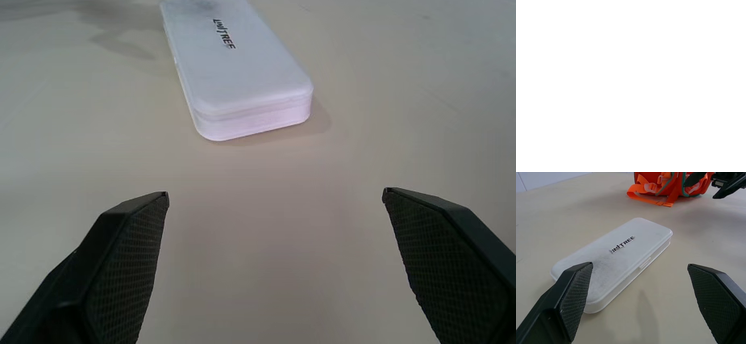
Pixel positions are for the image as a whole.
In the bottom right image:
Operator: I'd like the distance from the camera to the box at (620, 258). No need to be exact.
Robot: 0.17 meters
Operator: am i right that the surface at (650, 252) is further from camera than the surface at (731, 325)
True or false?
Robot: True
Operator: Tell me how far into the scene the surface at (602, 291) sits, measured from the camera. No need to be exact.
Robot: 0.14 meters
